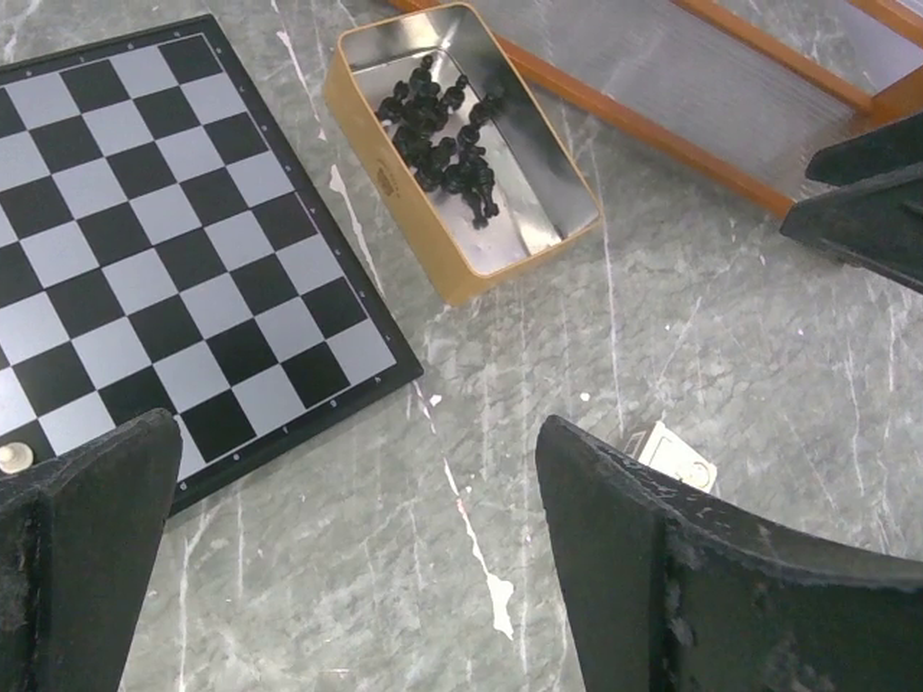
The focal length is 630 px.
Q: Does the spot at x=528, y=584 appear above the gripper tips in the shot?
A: No.
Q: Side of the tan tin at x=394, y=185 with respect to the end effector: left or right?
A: Right!
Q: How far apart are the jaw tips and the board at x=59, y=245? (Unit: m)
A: Estimated at 0.277 metres.
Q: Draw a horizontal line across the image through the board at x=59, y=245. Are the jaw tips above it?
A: No.
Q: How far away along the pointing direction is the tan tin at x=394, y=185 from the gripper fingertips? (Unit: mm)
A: Something like 264 millimetres.
